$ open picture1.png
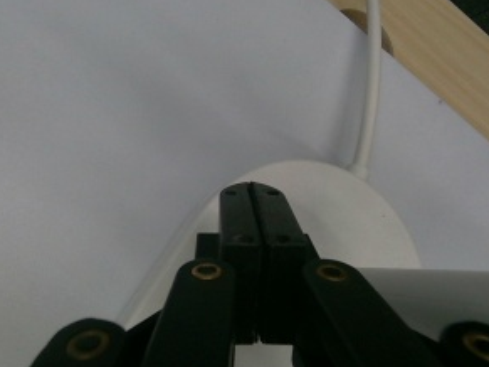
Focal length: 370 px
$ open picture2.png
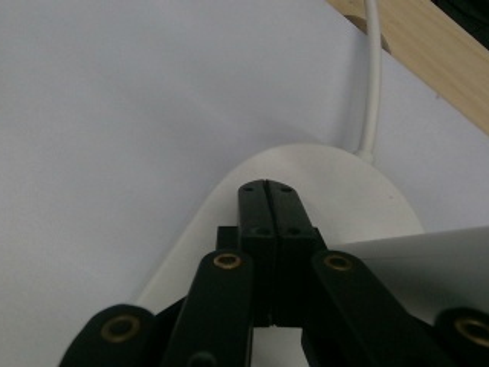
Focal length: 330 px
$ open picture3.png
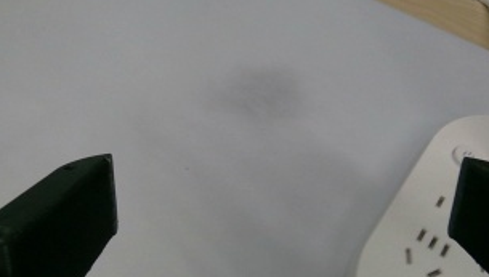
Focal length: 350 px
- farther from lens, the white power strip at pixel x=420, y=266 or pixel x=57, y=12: pixel x=57, y=12
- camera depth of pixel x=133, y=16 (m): 0.33
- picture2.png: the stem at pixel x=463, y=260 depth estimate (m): 0.06
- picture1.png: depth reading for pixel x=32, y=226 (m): 0.13
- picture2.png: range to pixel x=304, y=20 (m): 0.19
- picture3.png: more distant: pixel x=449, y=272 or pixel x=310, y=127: pixel x=310, y=127
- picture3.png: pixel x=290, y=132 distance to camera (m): 0.25
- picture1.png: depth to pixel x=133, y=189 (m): 0.15
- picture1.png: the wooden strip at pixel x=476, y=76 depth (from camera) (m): 0.26
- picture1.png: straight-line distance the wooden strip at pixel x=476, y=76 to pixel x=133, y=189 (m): 0.24
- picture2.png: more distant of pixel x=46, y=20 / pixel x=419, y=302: pixel x=46, y=20
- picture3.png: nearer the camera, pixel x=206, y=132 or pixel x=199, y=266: pixel x=199, y=266
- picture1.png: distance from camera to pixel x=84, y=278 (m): 0.13
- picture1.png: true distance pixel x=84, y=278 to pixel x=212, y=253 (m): 0.07
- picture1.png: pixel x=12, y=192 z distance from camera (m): 0.13
